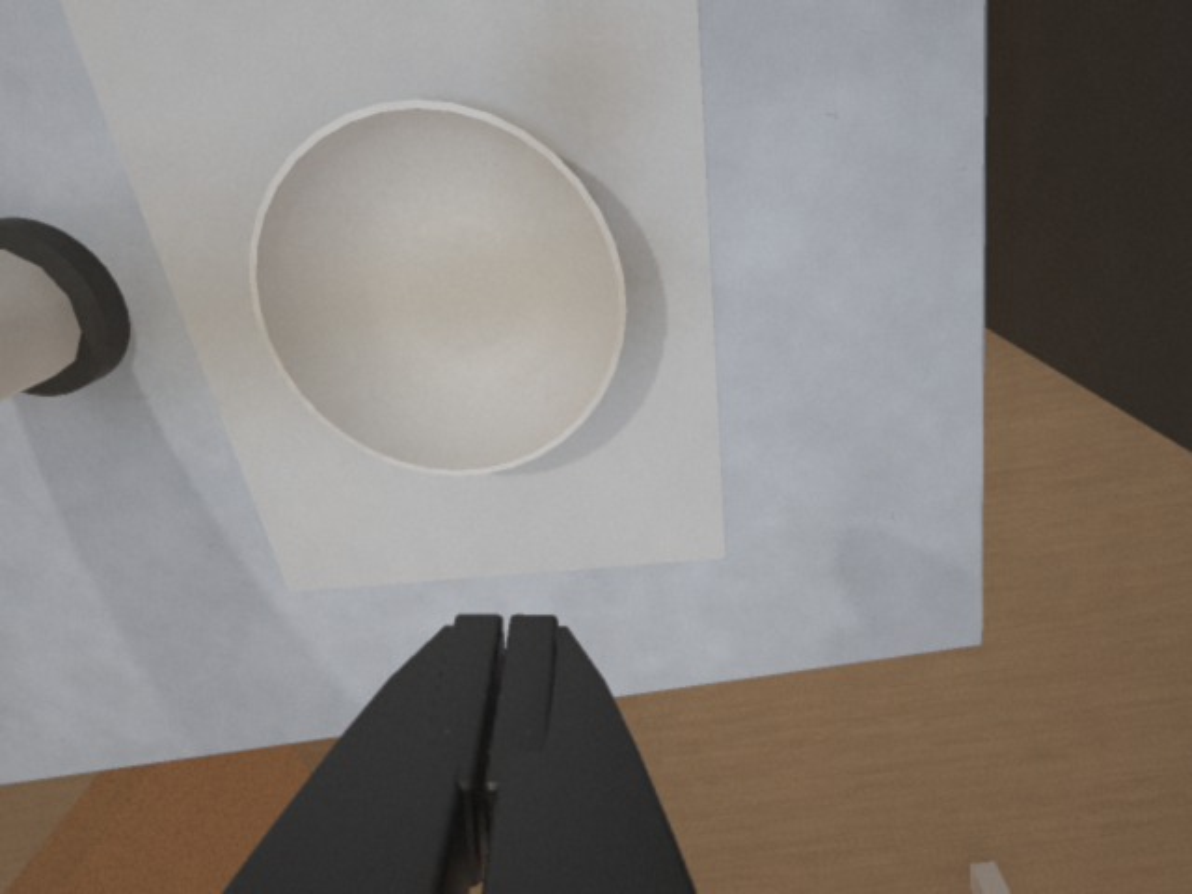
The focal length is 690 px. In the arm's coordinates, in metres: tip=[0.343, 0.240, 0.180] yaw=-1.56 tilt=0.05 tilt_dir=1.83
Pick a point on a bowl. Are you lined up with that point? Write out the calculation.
Bowl: at (438, 287)
Spot straight below the gripper: (590, 277)
Gap right in the image: about -0.078 m
Gap up in the image: about -0.012 m
Image right, in the arm's axes = (cos(yaw), sin(yaw)) = (cos(-1.56), sin(-1.56)) = (0.011, -1.000)
Image up, in the arm's axes = (-sin(yaw), cos(yaw)) = (1.000, 0.011)
Move = gap right * image right + gap up * image up = -0.078 * (0.011, -1.000) + (-0.012) * (1.000, 0.011) = (-0.013, 0.078) m
Goal = tip + move = (0.343, 0.240) + (-0.013, 0.078) = (0.330, 0.318) m
Distance to move = sqrt((-0.013)^2 + 0.078^2) = 0.079 m
Lined up (within 0.02 m)? 0.079 >= 0.02, so no
